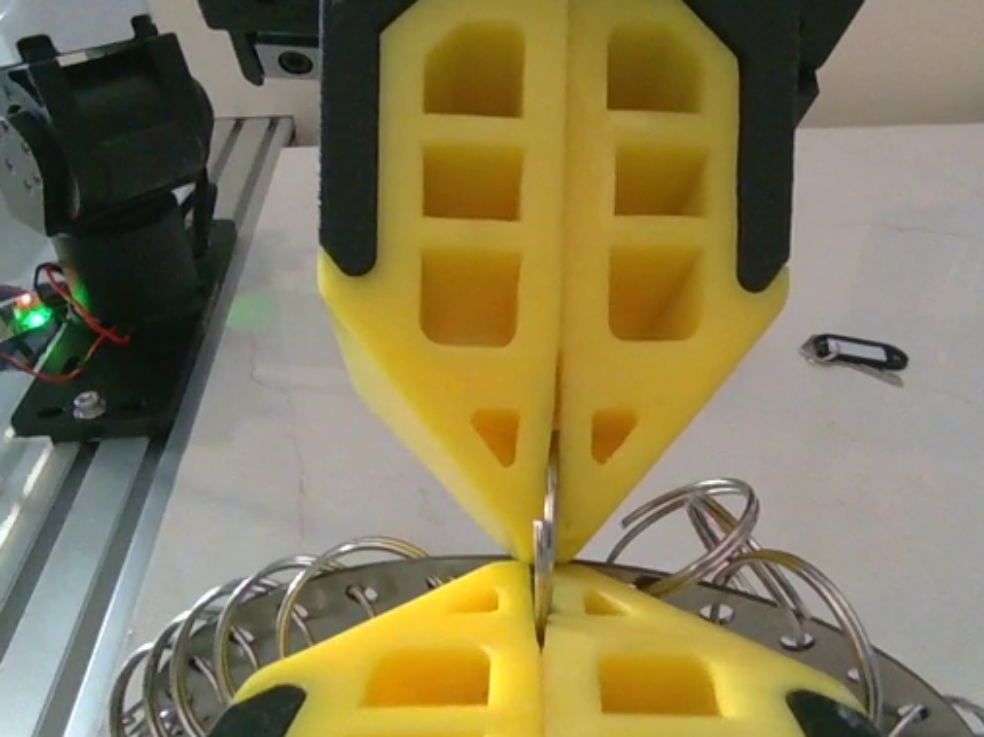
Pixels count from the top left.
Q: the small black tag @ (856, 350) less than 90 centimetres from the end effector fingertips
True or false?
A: True.
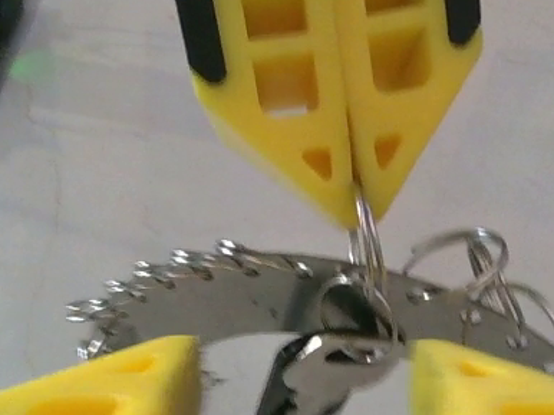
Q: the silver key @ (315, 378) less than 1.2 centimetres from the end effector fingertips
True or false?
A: False.
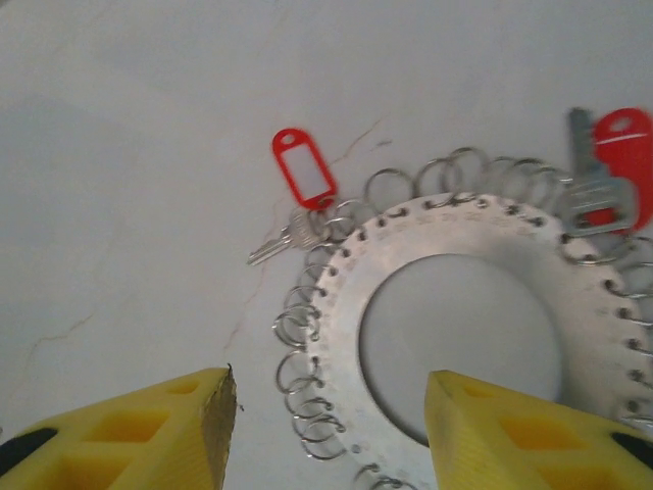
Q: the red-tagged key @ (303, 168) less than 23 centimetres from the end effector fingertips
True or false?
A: True.
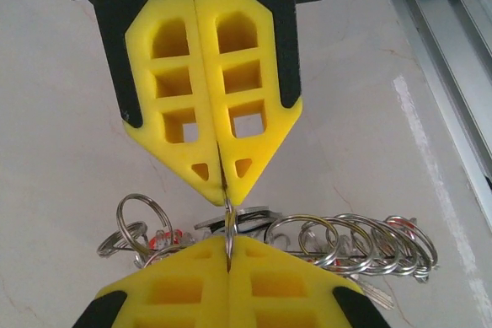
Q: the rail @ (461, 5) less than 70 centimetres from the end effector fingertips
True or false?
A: True.
